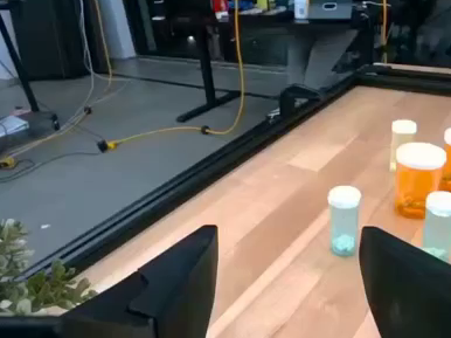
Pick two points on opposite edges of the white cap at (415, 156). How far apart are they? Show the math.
True size ≈ 4.3 cm
Opposite edges: (396, 156), (445, 156)
Apparent size = 445 - 396 = 49 px
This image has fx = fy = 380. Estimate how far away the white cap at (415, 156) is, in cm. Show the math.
Distance from the camera = focal length * true size / apparent size = 380 * 4.3 / 49 = 33.3 cm
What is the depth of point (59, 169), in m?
2.54
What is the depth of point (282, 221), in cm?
39.2
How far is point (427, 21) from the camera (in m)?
3.35
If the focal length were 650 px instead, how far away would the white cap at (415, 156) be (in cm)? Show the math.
Distance from the camera = focal length * true size / apparent size = 650 * 4.3 / 49 = 57.0 cm
